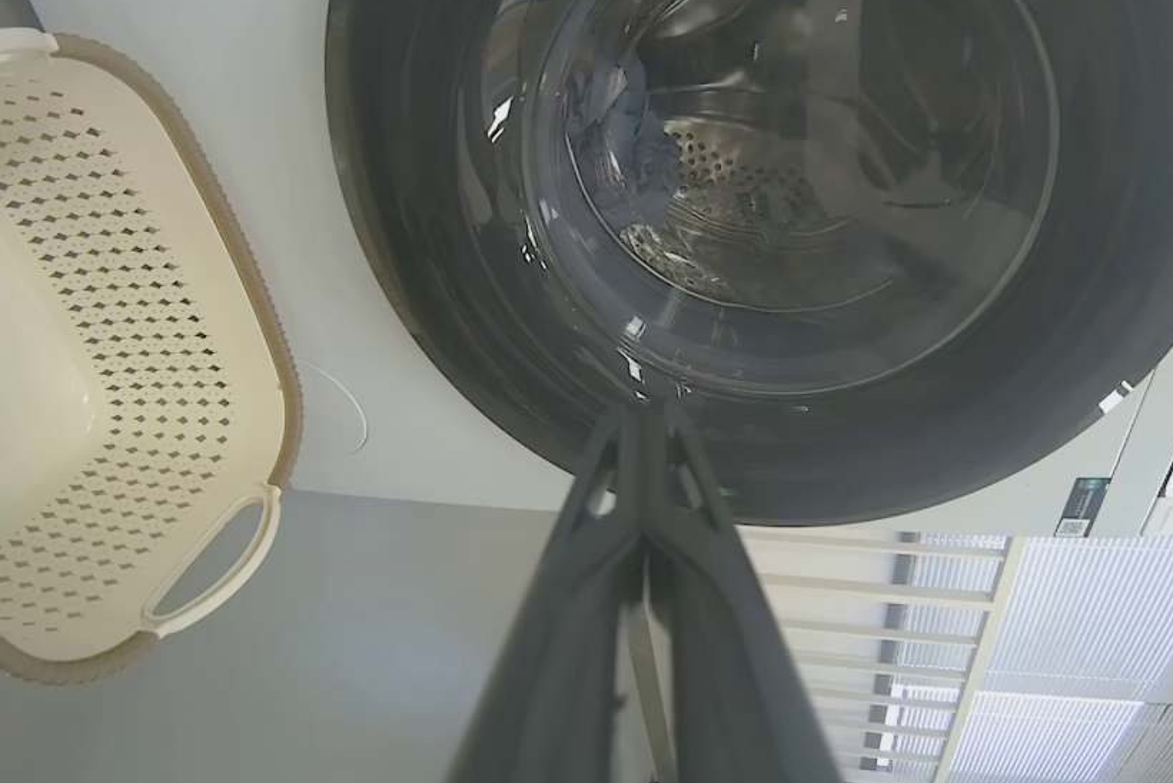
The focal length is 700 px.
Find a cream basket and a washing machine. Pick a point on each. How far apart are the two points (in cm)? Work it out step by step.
Cream basket: at (25, 417), depth ≈ 41.5 cm
Washing machine: at (800, 116), depth ≈ 40.9 cm
Gap in the image plane ≈ 50.3 cm
Depth gap = 41.5 − 40.9 = 0.6 cm
Total distance = √(gap in the image plane² + depth gap²) = √(50.3² + 0.6²) = 50.3 cm
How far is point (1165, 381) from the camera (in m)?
0.421
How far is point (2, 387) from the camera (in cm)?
40.2
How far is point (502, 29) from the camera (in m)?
0.338
